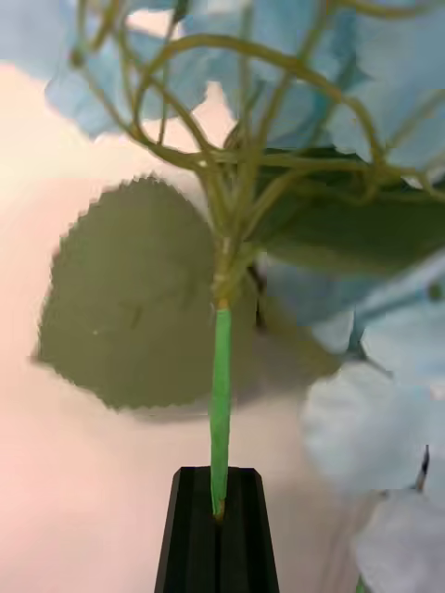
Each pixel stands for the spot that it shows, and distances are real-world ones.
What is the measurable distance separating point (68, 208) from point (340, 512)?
20.7cm

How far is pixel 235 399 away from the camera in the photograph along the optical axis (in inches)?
7.08

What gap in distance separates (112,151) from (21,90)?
2.65 inches

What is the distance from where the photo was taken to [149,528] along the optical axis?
0.167 metres

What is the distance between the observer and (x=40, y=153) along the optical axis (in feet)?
0.663

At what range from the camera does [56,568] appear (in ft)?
0.531

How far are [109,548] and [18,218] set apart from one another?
17.1 cm

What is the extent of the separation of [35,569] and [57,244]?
154 mm

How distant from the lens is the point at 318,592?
0.164 m

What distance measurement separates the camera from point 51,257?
0.625 feet

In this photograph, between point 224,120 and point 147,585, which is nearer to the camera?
point 147,585

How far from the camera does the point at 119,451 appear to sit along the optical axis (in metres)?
0.173

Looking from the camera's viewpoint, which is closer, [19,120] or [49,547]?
[49,547]

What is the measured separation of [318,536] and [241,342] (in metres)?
0.098

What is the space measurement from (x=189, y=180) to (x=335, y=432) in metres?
0.155

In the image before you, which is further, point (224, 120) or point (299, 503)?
point (224, 120)

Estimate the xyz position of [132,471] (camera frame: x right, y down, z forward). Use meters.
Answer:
(-0.042, 0.083, 0.171)

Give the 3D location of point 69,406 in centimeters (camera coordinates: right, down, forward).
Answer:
(-7.4, 5.3, 17.6)

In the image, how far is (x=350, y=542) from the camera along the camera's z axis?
16.8 centimetres

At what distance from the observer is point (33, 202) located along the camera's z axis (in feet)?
0.644

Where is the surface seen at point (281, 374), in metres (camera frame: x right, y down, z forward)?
(0.031, 0.039, 0.183)
